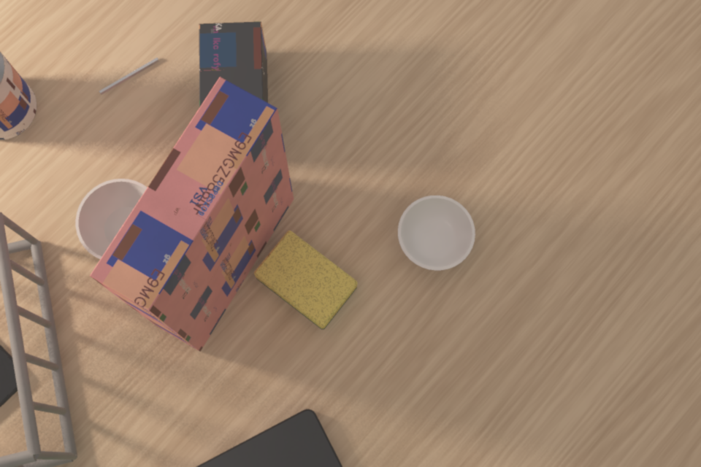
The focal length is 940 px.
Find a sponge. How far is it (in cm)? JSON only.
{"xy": [306, 279], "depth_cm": 96.2}
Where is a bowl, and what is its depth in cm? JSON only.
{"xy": [436, 233], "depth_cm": 99.6}
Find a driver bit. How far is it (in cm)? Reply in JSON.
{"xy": [128, 76], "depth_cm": 103.5}
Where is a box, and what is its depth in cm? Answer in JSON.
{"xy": [203, 217], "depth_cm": 72.8}
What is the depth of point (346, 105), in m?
1.03
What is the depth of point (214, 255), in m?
0.81
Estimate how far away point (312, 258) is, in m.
0.97
